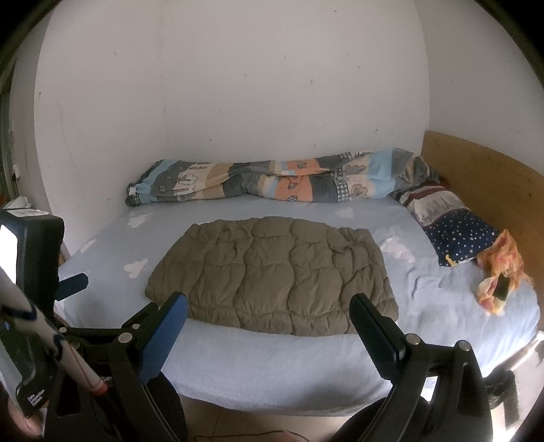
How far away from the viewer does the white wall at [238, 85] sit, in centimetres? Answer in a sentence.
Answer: Along the camera's viewing axis, the white wall at [238, 85] is 115.8 cm out.
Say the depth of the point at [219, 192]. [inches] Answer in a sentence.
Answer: Measured from the camera, the point at [219, 192] is 40.8 in away.
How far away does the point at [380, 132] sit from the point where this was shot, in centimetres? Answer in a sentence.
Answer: Looking through the camera, the point at [380, 132] is about 118.9 cm away.
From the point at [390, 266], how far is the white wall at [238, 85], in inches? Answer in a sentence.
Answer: Taking depth into account, the point at [390, 266] and the white wall at [238, 85] are 54.5 in apart.
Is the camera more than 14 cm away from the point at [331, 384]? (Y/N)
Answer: Y
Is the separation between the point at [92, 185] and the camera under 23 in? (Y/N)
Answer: N
